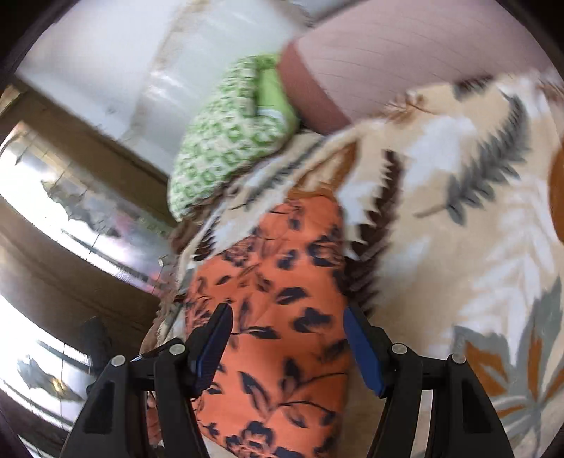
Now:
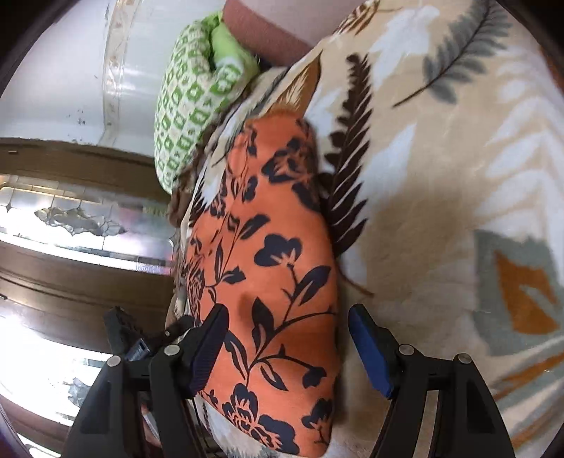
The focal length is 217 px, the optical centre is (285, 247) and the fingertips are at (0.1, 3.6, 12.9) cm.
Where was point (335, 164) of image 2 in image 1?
[359, 254]
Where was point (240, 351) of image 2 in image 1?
[264, 395]
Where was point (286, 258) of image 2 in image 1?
[320, 329]
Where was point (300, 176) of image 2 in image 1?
[339, 264]
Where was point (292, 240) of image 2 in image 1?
[326, 313]
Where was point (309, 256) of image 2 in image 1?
[336, 327]
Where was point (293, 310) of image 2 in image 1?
[320, 369]
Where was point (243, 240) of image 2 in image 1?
[279, 305]
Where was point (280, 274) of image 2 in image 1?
[313, 340]
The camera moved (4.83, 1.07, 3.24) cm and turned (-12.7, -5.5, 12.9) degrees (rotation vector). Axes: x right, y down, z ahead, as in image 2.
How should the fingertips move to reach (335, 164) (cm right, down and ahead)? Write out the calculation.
Same point in image 1: (359, 254)
Lens distortion: small
Corrected for the turn = (359, 254) rotated by (12.7, 5.5, -12.9) degrees = (379, 185)
Disparity in x = 379 - 335 = 44 px
Pixels from centre = 379 - 285 = 94 px
Depth = (focal length × move right - pixels from centre × move ahead) / disparity = (217 × 4.83 - 94 × 3.24) / 44 = (1048.11 - 304.56) / 44 = 743.55 / 44 = 16.9 cm
Right of the camera ≈ 4.2 cm
Down from the camera ≈ -7.0 cm
Offset = (right, down, depth) - fingertips = (4.2, -7.0, 16.9) - (0.1, 3.6, 12.9) = (4.1, -10.6, 4.0) cm
Between the fingers? no
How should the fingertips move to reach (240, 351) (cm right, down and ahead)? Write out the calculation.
Same point in image 1: (264, 395)
Lens distortion: too large to triangulate
Estimated depth ≈ 12.6 cm
Right of the camera ≈ -2.9 cm
Down from the camera ≈ 6.6 cm
Offset = (right, down, depth) - fingertips = (-2.9, 6.6, 12.6) - (0.1, 3.6, 12.9) = (-3.0, 3.0, -0.3) cm
Between the fingers? no
